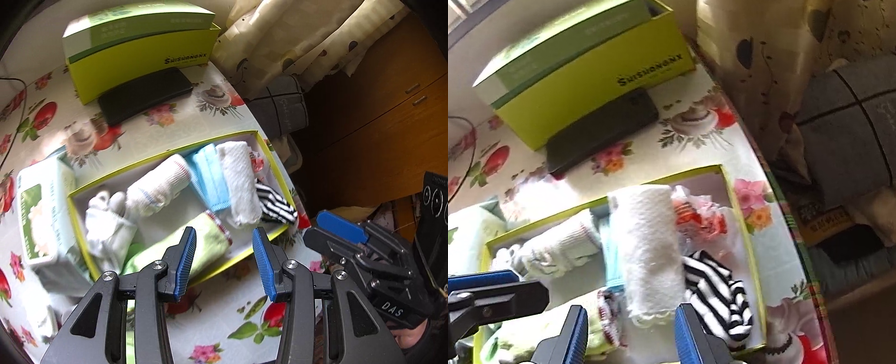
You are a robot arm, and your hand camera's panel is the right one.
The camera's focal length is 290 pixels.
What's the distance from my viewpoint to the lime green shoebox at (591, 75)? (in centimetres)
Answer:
36.4 cm
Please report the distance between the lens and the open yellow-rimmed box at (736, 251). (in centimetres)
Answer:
22.6 cm
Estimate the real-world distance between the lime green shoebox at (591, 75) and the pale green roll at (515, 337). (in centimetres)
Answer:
32.3 cm
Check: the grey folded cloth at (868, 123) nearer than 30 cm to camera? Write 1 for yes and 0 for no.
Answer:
0
